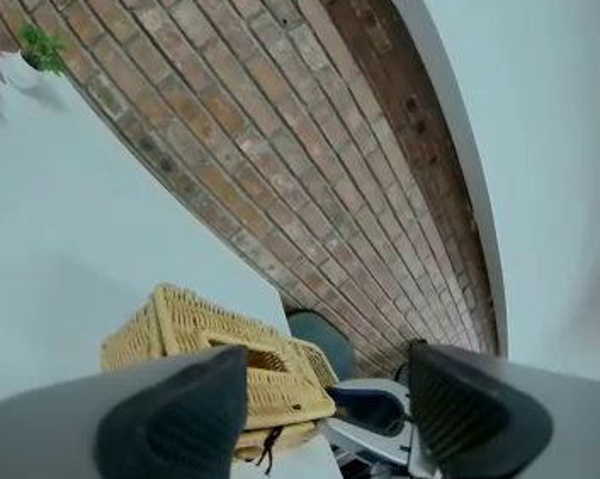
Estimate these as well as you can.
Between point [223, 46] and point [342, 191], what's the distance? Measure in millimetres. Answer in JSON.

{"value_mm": 441}

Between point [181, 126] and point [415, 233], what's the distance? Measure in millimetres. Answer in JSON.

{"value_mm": 739}

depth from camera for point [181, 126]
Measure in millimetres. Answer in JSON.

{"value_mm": 493}

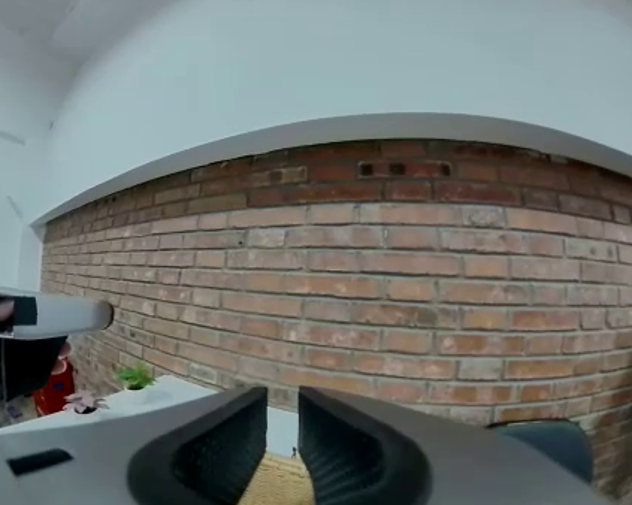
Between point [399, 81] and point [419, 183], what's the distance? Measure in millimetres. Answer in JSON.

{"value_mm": 229}

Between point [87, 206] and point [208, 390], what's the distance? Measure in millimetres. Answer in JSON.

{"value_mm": 1181}

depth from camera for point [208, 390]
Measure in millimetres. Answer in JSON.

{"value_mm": 528}

